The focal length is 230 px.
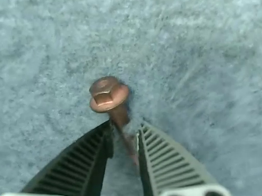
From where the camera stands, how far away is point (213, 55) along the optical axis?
0.109 meters

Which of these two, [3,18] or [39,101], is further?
[39,101]

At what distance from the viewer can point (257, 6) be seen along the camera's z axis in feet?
0.319

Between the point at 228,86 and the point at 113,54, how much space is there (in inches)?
2.30

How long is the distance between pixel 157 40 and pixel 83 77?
40mm

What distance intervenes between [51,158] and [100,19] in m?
0.092

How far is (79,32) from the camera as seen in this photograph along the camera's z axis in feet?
0.344

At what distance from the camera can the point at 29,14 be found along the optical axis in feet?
0.332

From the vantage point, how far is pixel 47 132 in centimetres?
13.5

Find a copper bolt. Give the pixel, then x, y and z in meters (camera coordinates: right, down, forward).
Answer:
(109,95), at (-0.010, -0.001, 0.110)

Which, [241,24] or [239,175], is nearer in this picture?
[241,24]

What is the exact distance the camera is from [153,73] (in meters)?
0.114

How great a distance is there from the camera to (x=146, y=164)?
3.79 inches

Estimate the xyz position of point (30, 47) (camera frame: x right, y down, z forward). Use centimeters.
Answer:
(-4.7, -2.4, 10.9)

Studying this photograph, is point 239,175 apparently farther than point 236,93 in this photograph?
Yes

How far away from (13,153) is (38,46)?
0.244ft

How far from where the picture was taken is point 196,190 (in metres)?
0.076

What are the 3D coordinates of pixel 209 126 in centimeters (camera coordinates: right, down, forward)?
(4.3, 1.6, 13.0)
